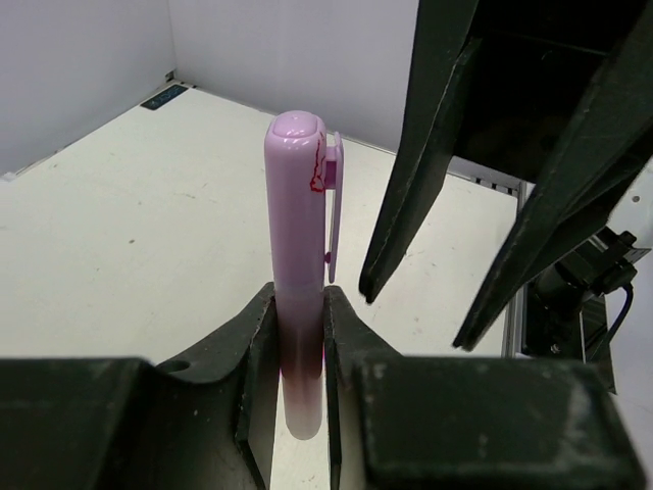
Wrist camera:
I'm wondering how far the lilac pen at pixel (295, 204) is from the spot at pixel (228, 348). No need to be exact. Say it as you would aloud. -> Four centimetres.
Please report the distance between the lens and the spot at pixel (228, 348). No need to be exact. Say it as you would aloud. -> Nine centimetres.
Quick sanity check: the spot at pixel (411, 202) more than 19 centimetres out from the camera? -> No.
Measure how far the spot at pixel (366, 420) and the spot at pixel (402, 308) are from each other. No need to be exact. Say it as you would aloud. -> Forty-nine centimetres.
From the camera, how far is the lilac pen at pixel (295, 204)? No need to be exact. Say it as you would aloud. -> Nine centimetres.
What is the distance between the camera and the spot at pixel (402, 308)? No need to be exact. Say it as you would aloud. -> Fifty centimetres.
